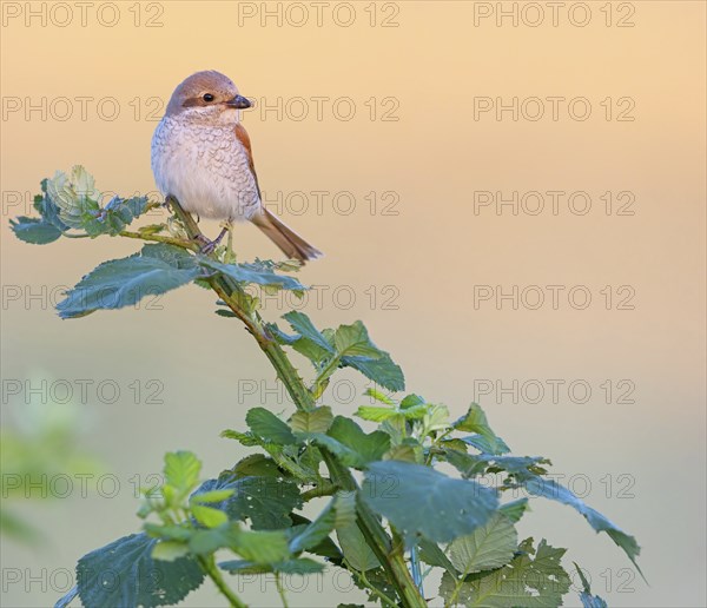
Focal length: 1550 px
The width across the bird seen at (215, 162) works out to 0.06 m.
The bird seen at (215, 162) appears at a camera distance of 0.84 m.
